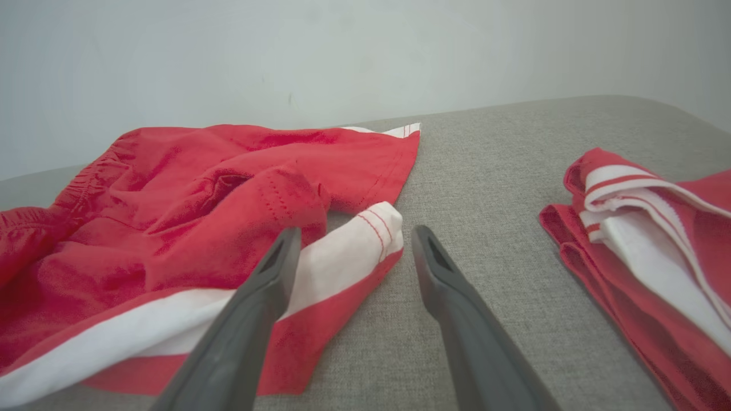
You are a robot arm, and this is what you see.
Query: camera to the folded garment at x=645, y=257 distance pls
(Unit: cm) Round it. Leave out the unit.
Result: 11
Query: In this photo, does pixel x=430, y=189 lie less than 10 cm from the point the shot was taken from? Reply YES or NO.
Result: NO
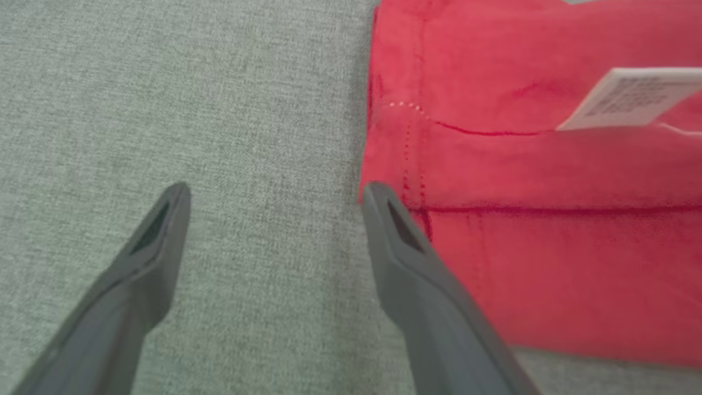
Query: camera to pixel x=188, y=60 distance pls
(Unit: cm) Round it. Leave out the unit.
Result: 15
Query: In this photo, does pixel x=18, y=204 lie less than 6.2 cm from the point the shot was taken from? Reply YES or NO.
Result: NO
